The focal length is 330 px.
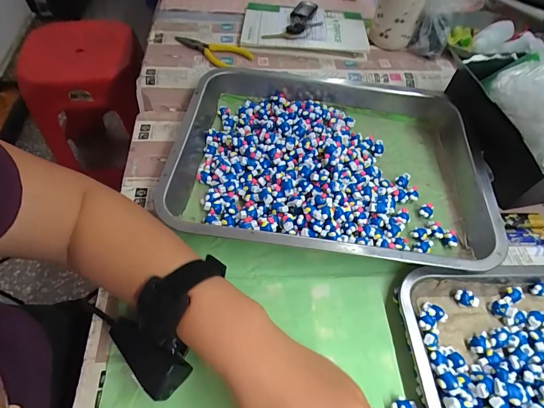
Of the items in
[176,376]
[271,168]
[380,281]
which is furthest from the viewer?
[271,168]

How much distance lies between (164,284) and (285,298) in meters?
0.13

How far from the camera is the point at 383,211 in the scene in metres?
0.36

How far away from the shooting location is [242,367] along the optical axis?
0.676 feet

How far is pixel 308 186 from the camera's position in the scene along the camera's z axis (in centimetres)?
36.7

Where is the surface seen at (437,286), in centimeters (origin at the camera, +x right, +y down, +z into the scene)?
(16.5, 8.2, 33.1)

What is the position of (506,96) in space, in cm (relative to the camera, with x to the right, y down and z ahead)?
(25.5, -11.7, 35.9)

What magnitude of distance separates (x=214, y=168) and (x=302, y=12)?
33.7 centimetres

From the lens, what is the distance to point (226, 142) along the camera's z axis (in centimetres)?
42.1

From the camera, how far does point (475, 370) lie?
0.949 feet

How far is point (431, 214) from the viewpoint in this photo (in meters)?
0.38

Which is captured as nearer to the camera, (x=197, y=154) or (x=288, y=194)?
(x=288, y=194)

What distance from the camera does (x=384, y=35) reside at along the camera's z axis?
1.668 ft

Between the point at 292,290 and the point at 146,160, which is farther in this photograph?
the point at 146,160

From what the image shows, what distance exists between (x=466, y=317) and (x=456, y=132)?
23.0 centimetres

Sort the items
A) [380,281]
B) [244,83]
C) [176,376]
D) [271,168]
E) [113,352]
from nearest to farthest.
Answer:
[176,376] → [113,352] → [380,281] → [271,168] → [244,83]

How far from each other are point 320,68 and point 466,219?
305 mm

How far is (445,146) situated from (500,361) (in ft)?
0.84

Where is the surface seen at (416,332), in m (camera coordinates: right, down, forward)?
(0.130, 0.116, 0.299)

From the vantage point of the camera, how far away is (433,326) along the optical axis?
0.29 m

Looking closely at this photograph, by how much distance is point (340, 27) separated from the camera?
535 millimetres

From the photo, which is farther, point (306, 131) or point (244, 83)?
point (244, 83)

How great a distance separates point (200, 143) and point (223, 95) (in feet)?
0.30
